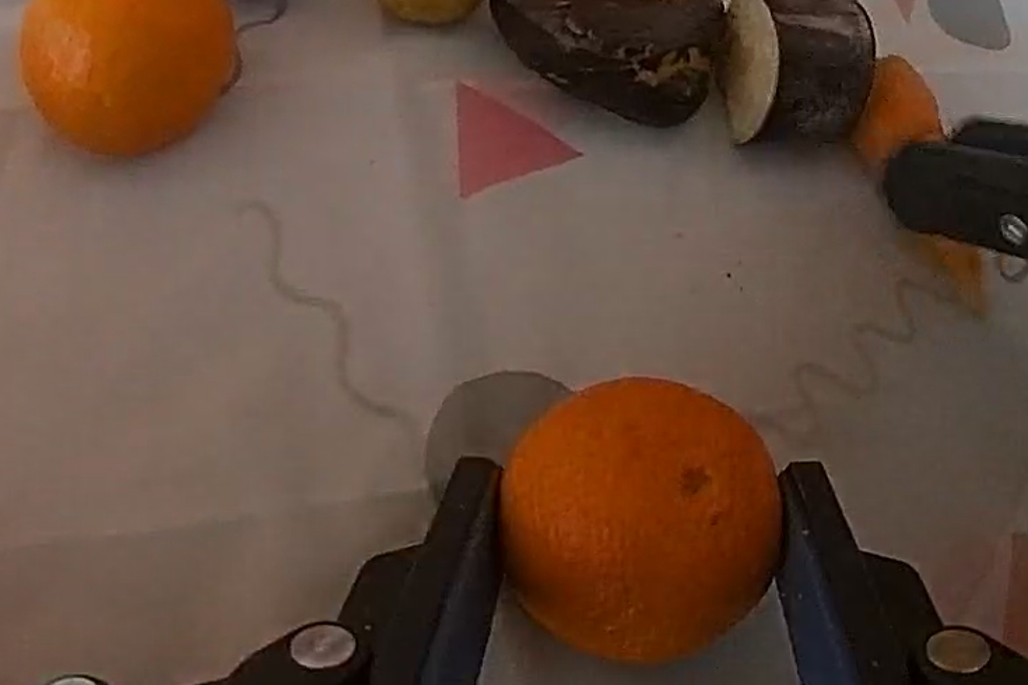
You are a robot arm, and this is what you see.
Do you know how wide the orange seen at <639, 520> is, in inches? 1.4 inches or so.
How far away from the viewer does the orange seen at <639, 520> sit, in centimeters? Estimated at 9.6 centimeters.
